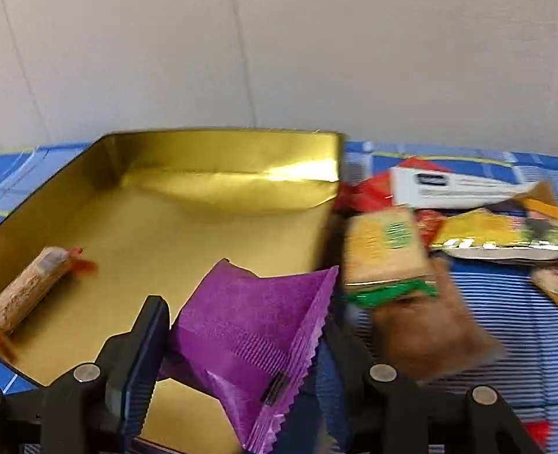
Q: depth of the surface at column 178, row 362
I need it in centimeters. Leave out the unit.
A: 10.0
Q: depth of the purple packet near column 250, row 341
I need it in centimeters. Leave out the unit.
A: 9.5
Q: depth of the surface at column 407, row 396
I need it in centimeters. Leave out the unit.
A: 7.3
Q: depth of the surface at column 248, row 313
I need it in centimeters. Leave out the unit.
A: 10.1
Q: depth of the surface at column 109, row 168
I need it in centimeters. Leave out the unit.
A: 39.3
Q: depth of the surface at column 45, row 77
I need it in centimeters. Leave out the unit.
A: 45.6
